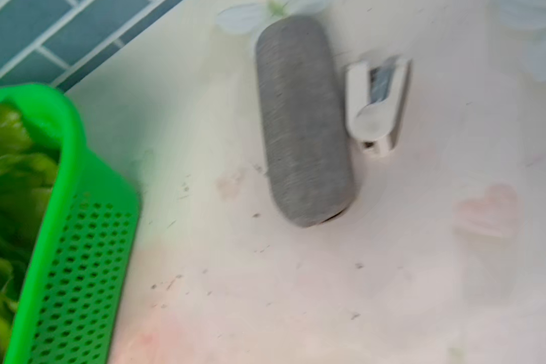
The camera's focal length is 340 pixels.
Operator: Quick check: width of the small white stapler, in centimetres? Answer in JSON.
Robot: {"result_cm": 3.8}
